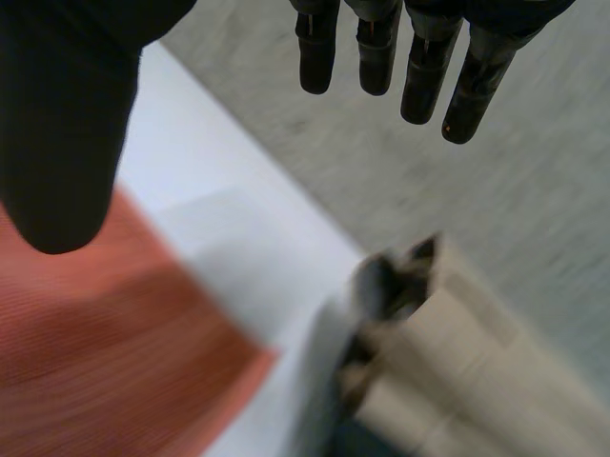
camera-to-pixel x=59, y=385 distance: 17.8 centimeters
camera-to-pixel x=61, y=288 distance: 21.1 centimeters
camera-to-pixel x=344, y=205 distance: 61.2 centimeters
